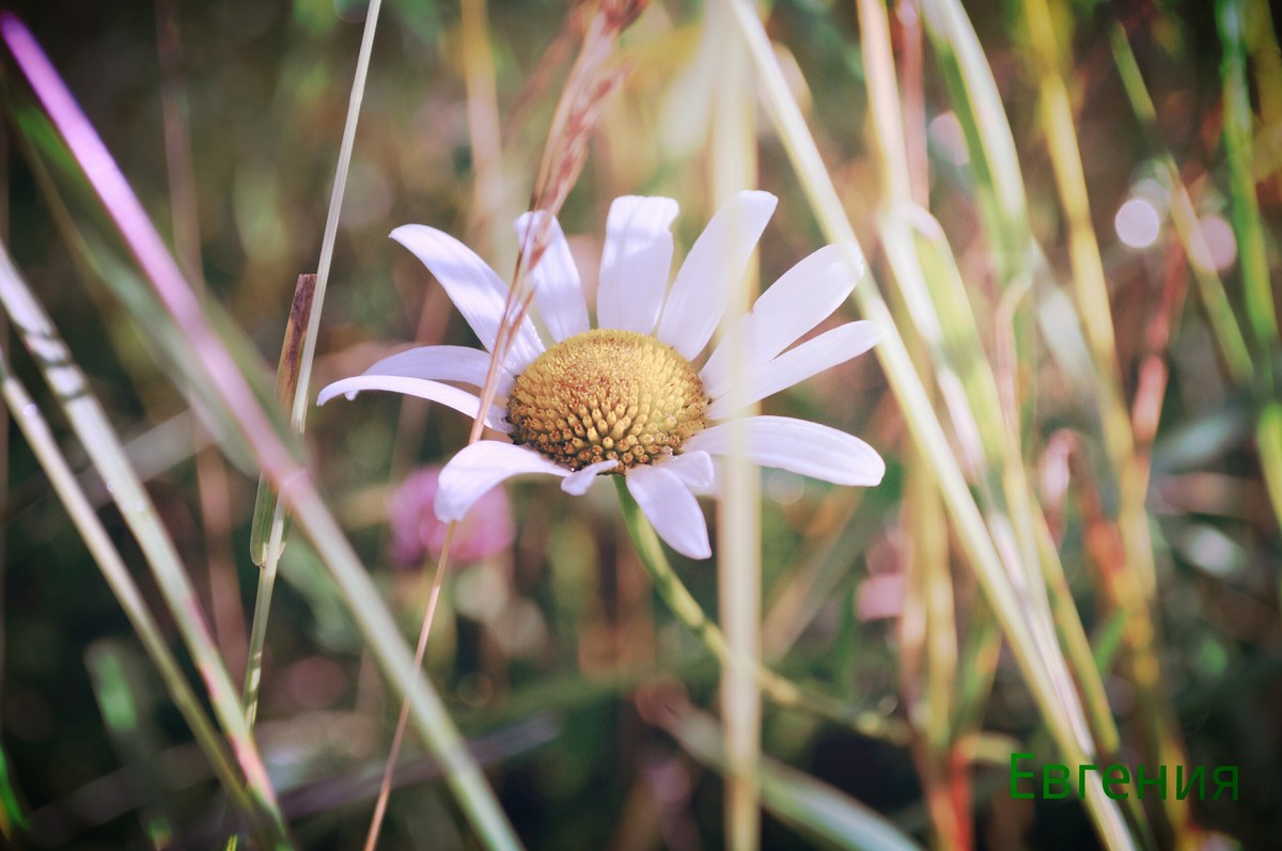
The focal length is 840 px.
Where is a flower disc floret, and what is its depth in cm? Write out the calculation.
Pixel: (608, 400)
Endpoints: (507, 408), (705, 395)
Size in pixels = √((705 − 507)² + (408 − 395)²) = 198 px
Actual size ≈ 1.7 cm
Depth = focal length × actual size ÷ size in pixels = 840 × 1.7 ÷ 198 = 7.2 cm
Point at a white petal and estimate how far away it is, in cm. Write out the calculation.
Pixel: (800, 450)
Endpoints: (687, 440), (885, 466)
Size in pixels = √((885 − 687)² + (466 − 440)²) = 200 px
Actual size ≈ 1.5 cm
Depth = focal length × actual size ÷ size in pixels = 840 × 1.5 ÷ 200 = 6.3 cm
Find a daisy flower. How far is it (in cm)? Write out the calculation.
Pixel: (634, 364)
Endpoints: (322, 391), (879, 337)
Size in pixels = √((879 − 322)² + (391 − 337)²) = 560 px
Actual size ≈ 4.7 cm
Depth = focal length × actual size ÷ size in pixels = 840 × 4.7 ÷ 560 = 7.0 cm
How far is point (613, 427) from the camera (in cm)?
6.9
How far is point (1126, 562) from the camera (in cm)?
8.7
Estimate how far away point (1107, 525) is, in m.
0.089
